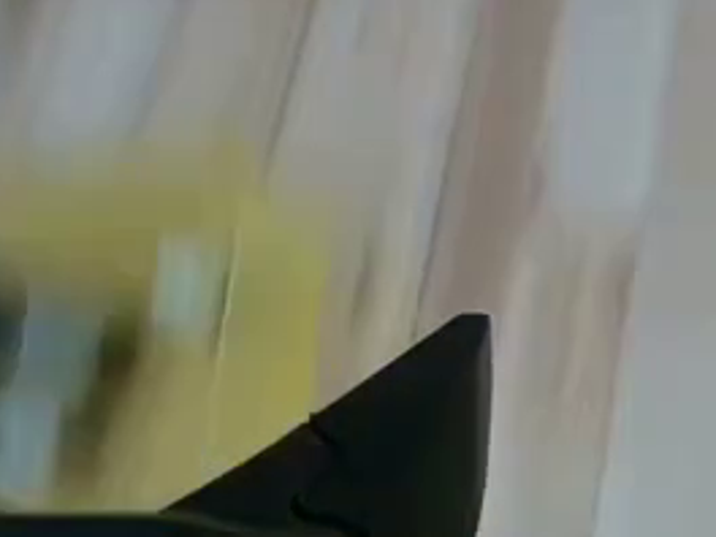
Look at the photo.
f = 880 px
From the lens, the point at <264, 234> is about 36.9 centimeters away.
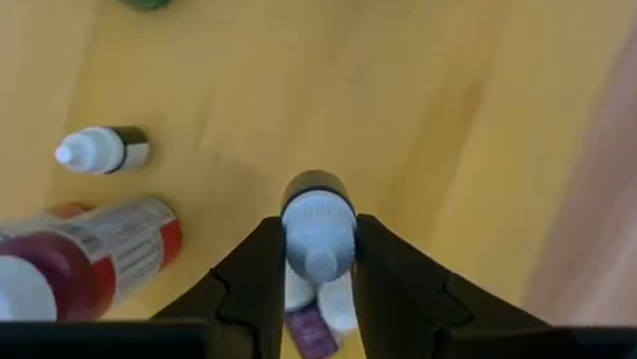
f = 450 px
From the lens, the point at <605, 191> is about 17.7 centimeters away.
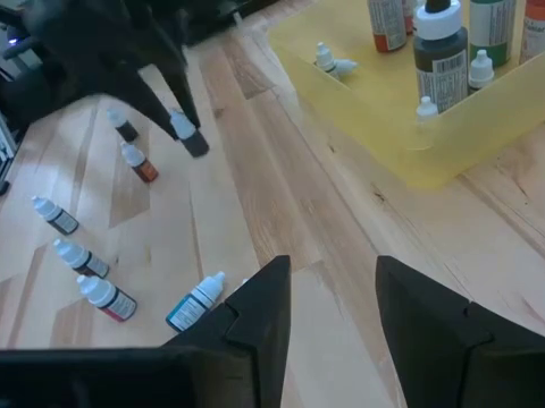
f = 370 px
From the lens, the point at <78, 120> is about 61.0 centimeters away.
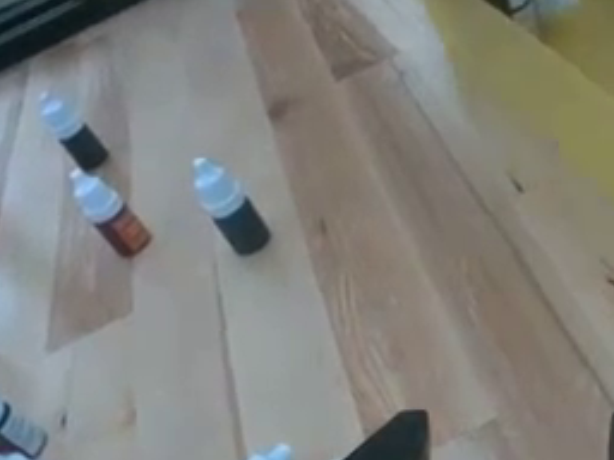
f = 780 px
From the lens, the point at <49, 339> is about 39.5 centimeters away.
